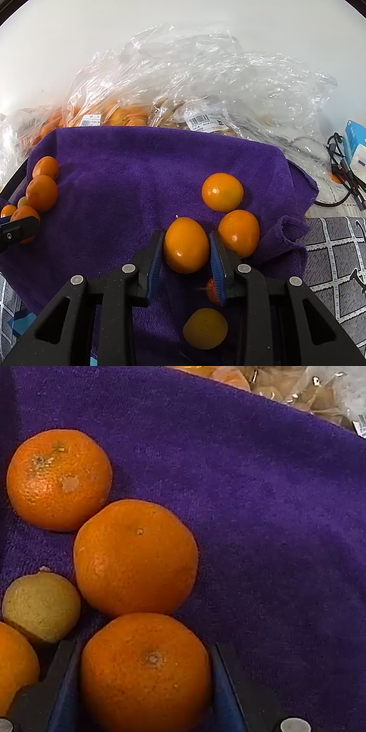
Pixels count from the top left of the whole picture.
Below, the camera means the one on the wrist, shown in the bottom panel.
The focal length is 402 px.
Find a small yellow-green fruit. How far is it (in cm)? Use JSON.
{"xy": [42, 607], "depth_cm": 11.9}
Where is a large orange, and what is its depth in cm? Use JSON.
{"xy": [146, 675], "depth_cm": 9.8}
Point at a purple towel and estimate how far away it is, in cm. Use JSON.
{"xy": [282, 516], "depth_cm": 19.7}
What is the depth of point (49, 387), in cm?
18.2
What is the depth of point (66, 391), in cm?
18.4
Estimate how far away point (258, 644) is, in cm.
15.2
